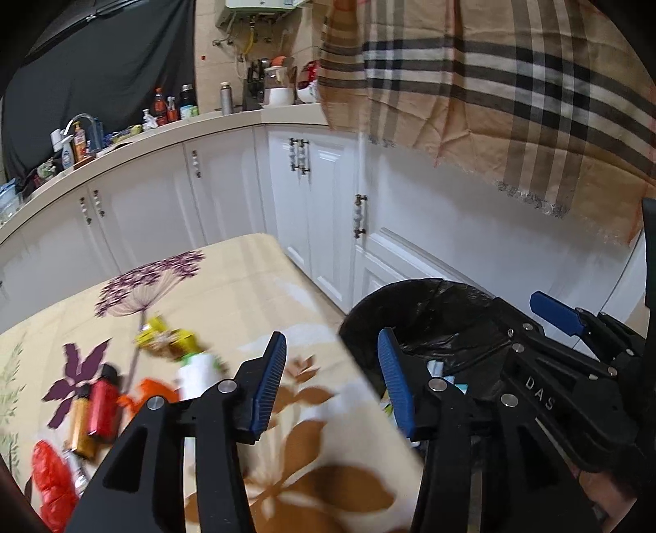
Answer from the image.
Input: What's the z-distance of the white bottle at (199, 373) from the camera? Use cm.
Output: 13.8 centimeters
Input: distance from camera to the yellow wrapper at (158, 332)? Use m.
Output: 0.174 meters
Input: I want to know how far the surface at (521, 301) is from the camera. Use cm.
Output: 33.5 centimeters
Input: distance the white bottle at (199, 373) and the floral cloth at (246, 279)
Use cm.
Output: 12.8 centimeters
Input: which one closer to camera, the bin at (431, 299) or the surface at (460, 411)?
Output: the surface at (460, 411)
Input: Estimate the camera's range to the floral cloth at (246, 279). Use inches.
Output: 9.9 inches
